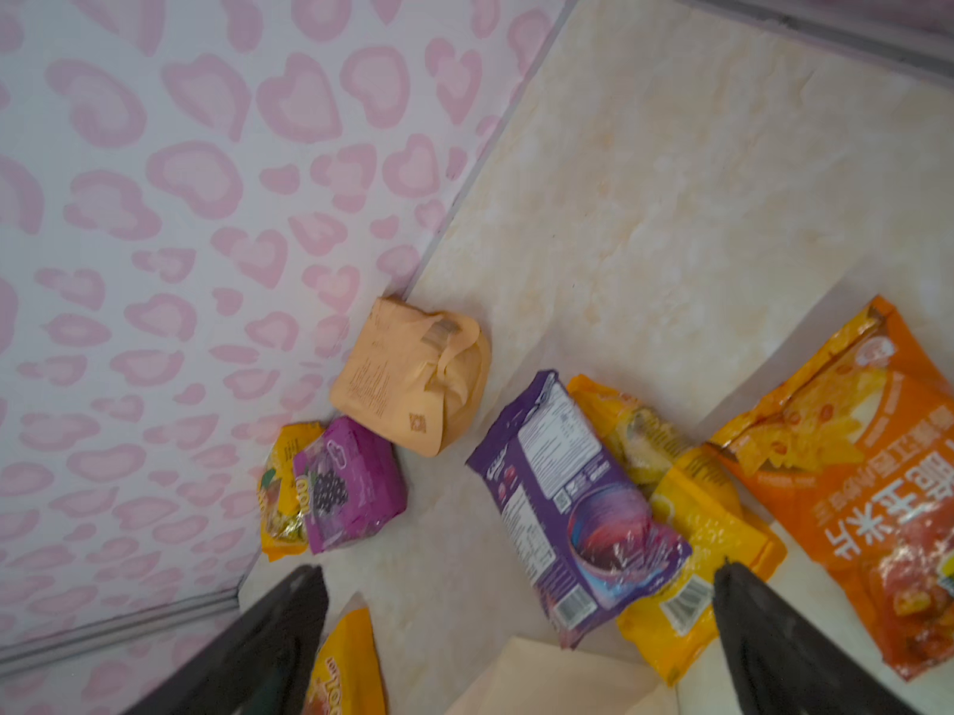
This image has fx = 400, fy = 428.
Were the yellow-orange packet seen at 935,502 swapped with the purple packet seen at 601,557, would the yellow-orange packet seen at 935,502 move toward the left side of the frame?
yes

If a robot that mixes up left and right were told to grab the one on the right in this view, which of the yellow-orange packet seen at 935,502 or the purple packet seen at 601,557 would it grab?
the purple packet

